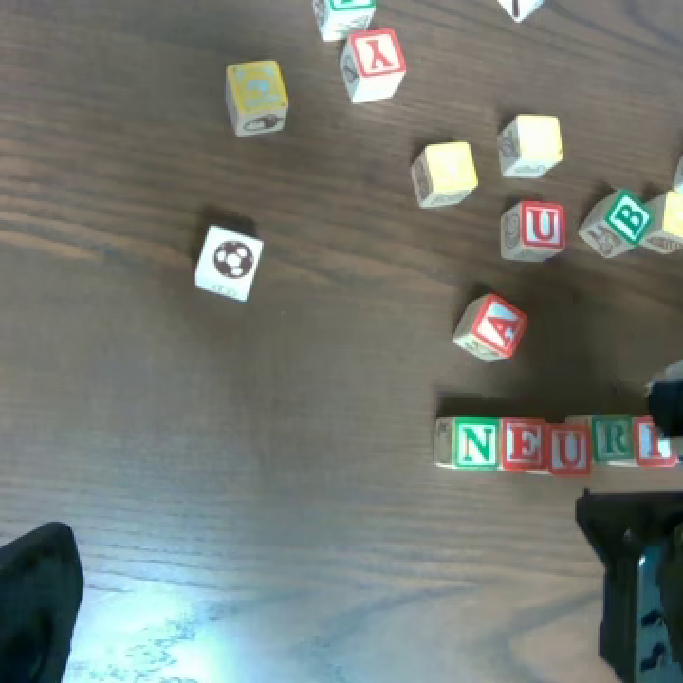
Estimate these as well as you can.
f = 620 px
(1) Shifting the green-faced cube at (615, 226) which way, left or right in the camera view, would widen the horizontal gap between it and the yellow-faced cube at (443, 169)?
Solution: Right
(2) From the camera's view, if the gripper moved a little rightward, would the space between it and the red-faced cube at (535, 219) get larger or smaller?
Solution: Smaller
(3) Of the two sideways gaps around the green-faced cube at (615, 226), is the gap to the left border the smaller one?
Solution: No
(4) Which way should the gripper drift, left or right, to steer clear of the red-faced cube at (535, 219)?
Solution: Left
